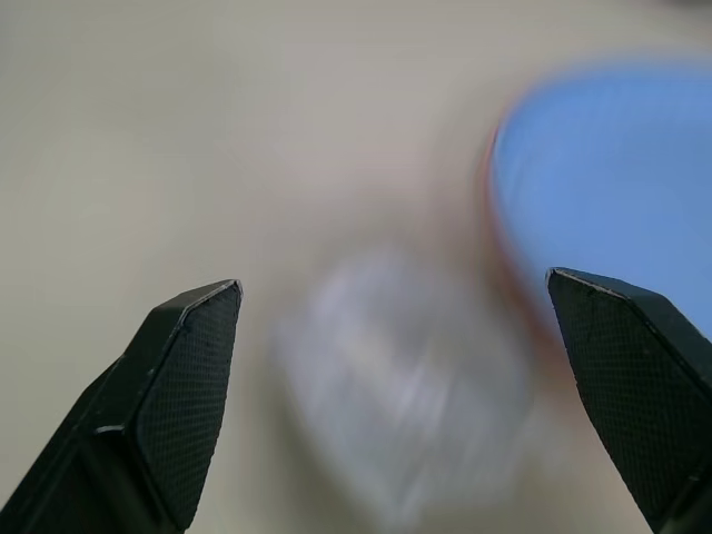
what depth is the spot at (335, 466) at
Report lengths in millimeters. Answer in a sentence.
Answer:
The spot at (335, 466) sits about 121 mm away.
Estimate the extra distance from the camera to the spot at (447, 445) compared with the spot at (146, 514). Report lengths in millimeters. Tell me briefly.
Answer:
By about 67 mm.
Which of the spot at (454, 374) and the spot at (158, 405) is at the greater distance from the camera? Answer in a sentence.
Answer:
I'd go with the spot at (454, 374).
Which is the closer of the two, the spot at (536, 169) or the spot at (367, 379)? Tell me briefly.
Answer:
The spot at (367, 379), it seems.
